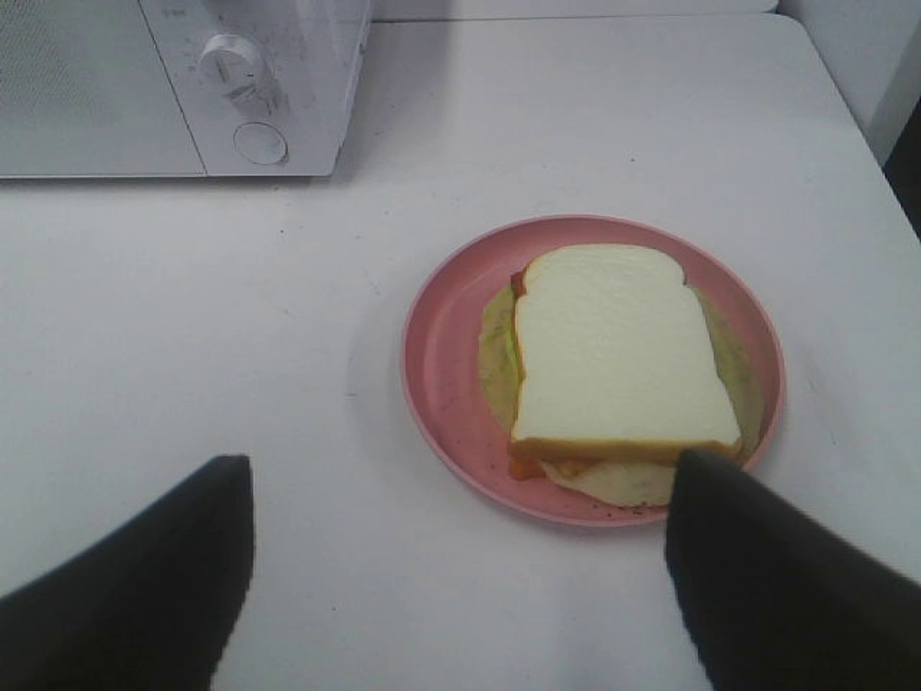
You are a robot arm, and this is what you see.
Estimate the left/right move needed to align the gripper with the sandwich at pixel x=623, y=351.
The TCP must translate sideways to align with the sandwich at pixel x=623, y=351, by 8.9 centimeters right.
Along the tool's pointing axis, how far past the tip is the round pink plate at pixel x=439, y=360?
Along where the gripper points, the separation between its tips and the round pink plate at pixel x=439, y=360 is 28.8 centimeters.
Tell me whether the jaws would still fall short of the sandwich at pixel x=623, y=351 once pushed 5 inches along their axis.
yes
